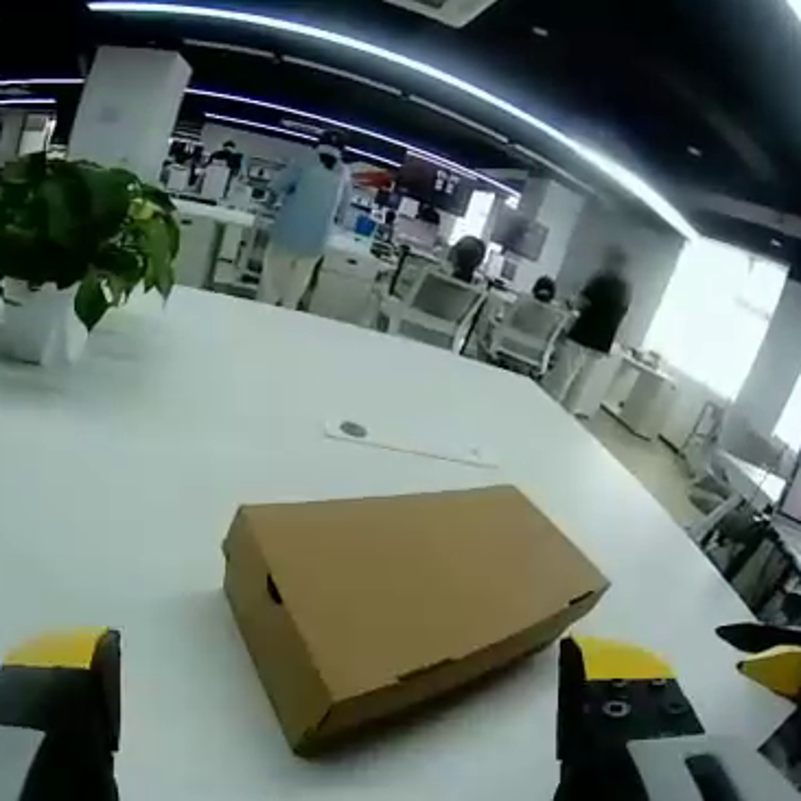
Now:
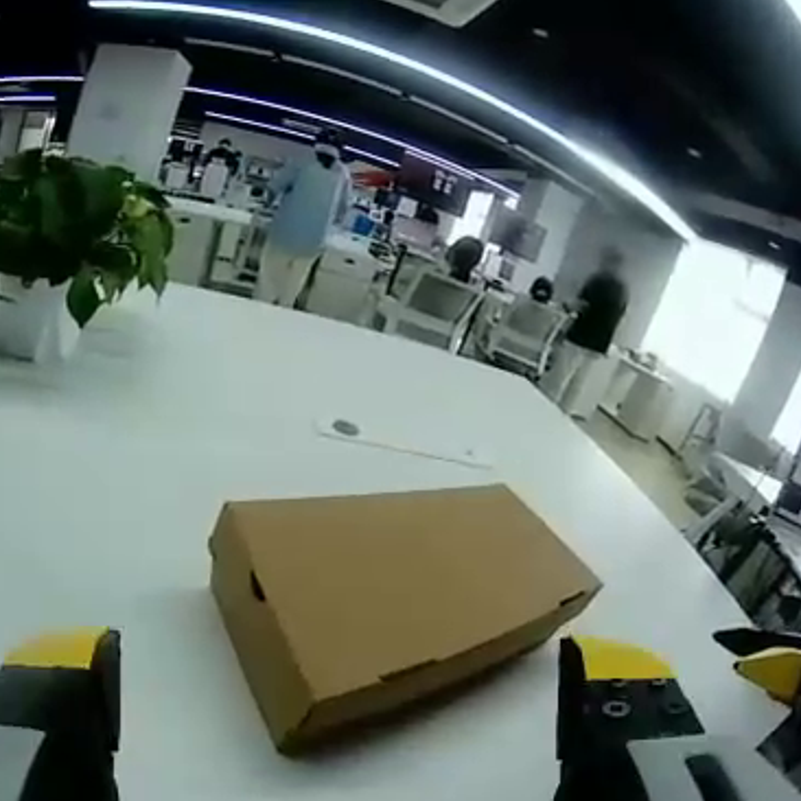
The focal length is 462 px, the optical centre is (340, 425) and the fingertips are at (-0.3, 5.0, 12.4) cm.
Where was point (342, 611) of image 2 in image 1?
[357, 613]
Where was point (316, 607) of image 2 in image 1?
[332, 609]
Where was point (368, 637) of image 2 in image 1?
[384, 638]
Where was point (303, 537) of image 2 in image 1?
[316, 540]
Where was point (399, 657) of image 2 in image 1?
[414, 657]
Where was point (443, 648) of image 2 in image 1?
[458, 648]
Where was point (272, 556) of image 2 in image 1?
[286, 559]
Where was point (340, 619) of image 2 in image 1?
[356, 621]
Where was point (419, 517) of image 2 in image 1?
[429, 518]
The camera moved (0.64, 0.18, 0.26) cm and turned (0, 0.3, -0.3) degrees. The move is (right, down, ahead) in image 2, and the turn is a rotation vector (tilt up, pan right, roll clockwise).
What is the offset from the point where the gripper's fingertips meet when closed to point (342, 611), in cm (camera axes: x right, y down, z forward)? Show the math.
Same point in image 1: (357, 613)
Lens distortion: small
Without the rotation = (357, 613) rotated by (0, -0.3, 0.3) degrees = (354, 613)
Parallax in x = 354 - 342 = 12 px
Pixels from centre = 354 - 340 = 14 px
Depth = (focal length * move right - pixels from centre * move ahead) / parallax = (462 * 0.64 - 14 * 0.26) / 12 = (295.68 - 3.64) / 12 = 292.04 / 12 = 24.3 cm
Right of the camera ≈ 0.1 cm
Down from the camera ≈ 10.4 cm
Offset = (right, down, depth) - fingertips = (0.1, 10.4, 24.3) - (-0.3, 5.0, 12.4) = (0.4, 5.4, 11.9) cm
Would the fingertips close on that exact spot? no
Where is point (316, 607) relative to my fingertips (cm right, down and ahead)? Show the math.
Same point in image 1: (332, 609)
Lens distortion: too large to triangulate
Depth by eye ≈ 25.0 cm
Right of the camera ≈ -1.4 cm
Down from the camera ≈ 10.4 cm
Offset = (right, down, depth) - fingertips = (-1.4, 10.4, 25.0) - (-0.3, 5.0, 12.4) = (-1.1, 5.4, 12.6) cm
Would the fingertips close on that exact spot? no
